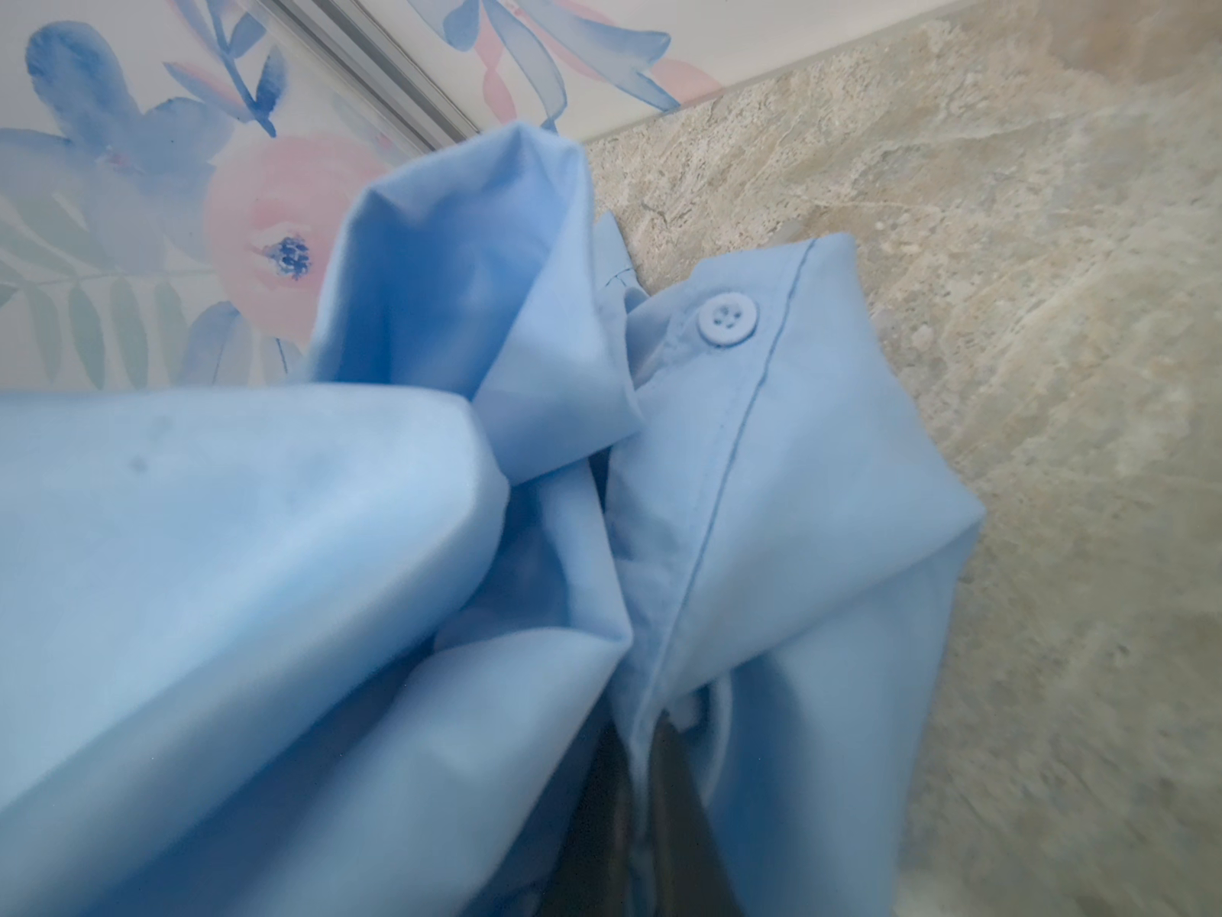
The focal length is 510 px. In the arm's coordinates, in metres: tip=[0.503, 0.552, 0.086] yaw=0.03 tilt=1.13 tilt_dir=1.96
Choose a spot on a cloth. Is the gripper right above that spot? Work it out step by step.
Cloth: pixel (312, 613)
Where the gripper would land: (638, 750)
Gap right in the picture ~ 0.002 m
Gap up in the picture ~ 0.010 m
Picture right, in the arm's axes = (cos(yaw), sin(yaw)) = (cos(0.03), sin(0.03)) = (1.000, 0.030)
Picture up, in the arm's axes = (-sin(yaw), cos(yaw)) = (-0.030, 1.000)
Move = gap right * picture right + gap up * picture up = 0.002 * (1.000, 0.030) + 0.010 * (-0.030, 1.000) = (0.002, 0.010) m
New position = tip + move = (0.503, 0.552) + (0.002, 0.010) = (0.505, 0.562) m
Length of the move = sqrt(0.002**2 + 0.010**2) = 0.010 m
Lined up (within 0.02 m)? 0.010 < 0.02, so yes
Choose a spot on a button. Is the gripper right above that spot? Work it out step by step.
Button: pixel (730, 313)
Where the gripper would land: (638, 750)
Gap right in the picture ~ 0.034 m
Gap up in the picture ~ 0.071 m
Picture right, in the arm's axes = (cos(yaw), sin(yaw)) = (cos(0.03), sin(0.03)) = (1.000, 0.030)
Picture up, in the arm's axes = (-sin(yaw), cos(yaw)) = (-0.030, 1.000)
Move = gap right * picture right + gap up * picture up = 0.034 * (1.000, 0.030) + 0.071 * (-0.030, 1.000) = (0.032, 0.072) m
New position = tip + move = (0.503, 0.552) + (0.032, 0.072) = (0.535, 0.624) m
Length of the move = sqrt(0.032**2 + 0.072**2) = 0.079 m
Lined up (within 0.02 m)? 0.079 >= 0.02, so no
